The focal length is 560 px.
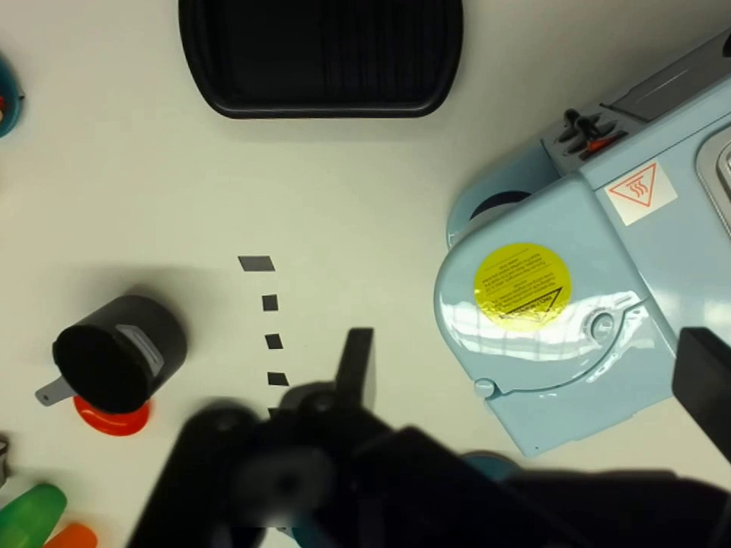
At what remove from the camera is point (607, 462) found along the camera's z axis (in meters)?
0.644

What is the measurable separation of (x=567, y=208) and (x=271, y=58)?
0.340m

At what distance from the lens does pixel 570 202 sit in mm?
342

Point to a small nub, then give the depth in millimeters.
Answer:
[484, 388], 401 millimeters

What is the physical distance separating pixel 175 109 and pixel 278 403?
35.4 centimetres

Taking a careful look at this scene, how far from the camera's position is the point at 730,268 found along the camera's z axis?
341mm

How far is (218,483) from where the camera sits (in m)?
0.094

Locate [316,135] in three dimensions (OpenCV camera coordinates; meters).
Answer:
(-0.048, -0.139, 0.566)

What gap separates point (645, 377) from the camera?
370mm

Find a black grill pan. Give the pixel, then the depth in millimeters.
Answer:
[320,102], 535 millimeters

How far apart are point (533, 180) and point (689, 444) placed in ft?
1.187

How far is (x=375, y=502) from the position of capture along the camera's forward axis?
0.312ft

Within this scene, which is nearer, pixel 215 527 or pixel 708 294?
pixel 215 527

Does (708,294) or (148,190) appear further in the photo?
(148,190)

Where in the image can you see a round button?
[602, 327]

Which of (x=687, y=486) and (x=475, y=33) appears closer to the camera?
(x=687, y=486)

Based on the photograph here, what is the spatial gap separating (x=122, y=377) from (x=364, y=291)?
0.272 meters

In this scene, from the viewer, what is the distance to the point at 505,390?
398 mm

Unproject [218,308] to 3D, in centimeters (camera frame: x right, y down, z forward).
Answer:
(-16.9, 4.0, 66.3)

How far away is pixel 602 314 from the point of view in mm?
360
